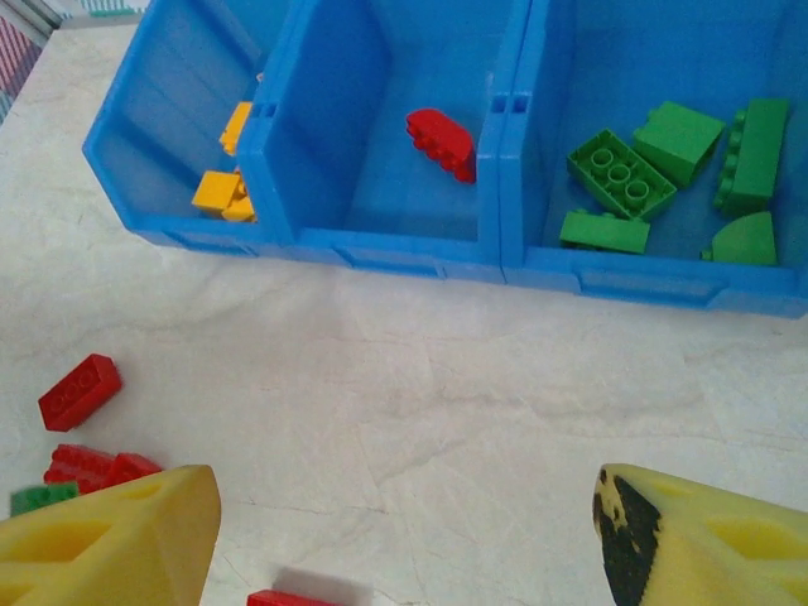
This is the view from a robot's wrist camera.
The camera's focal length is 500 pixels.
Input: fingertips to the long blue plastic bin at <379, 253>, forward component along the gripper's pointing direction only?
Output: About 23.3 cm.
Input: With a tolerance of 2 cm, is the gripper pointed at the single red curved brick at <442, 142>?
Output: No.
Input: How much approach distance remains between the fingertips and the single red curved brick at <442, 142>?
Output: About 29.5 cm.
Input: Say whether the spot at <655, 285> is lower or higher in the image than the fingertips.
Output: Higher.
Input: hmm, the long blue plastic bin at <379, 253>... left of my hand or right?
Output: Left.
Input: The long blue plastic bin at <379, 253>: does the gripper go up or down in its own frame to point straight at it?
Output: Down.
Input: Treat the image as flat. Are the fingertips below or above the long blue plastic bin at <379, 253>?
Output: Below.
